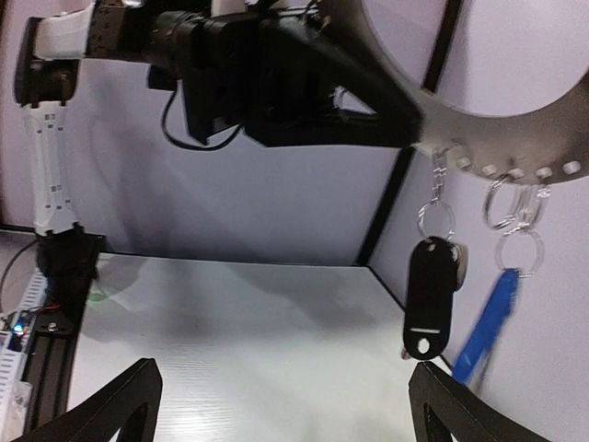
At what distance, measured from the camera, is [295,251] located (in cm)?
86.8

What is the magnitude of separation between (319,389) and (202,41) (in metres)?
0.50

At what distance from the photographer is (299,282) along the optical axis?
0.74m

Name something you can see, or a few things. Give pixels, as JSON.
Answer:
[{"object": "keyring", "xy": [515, 138]}, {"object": "black key", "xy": [431, 295]}]

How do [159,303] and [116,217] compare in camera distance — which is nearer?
[159,303]

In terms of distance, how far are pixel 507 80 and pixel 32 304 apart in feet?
3.47

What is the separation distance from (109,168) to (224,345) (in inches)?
17.16

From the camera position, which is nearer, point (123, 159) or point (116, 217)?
point (123, 159)

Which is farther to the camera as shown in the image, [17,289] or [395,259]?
[395,259]

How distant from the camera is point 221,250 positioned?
0.79 metres

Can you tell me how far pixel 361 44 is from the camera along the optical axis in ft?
0.39

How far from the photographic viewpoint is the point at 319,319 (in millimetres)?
631

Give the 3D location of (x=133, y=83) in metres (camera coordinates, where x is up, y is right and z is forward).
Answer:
(0.277, -0.305, 0.541)

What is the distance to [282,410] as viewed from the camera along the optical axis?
0.41 metres

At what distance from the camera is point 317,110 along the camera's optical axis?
158 millimetres

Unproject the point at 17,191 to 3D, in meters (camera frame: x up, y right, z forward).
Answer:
(0.068, -0.617, 0.540)

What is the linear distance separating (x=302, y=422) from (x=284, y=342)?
16.7 centimetres

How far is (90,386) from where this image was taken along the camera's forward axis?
34.6cm
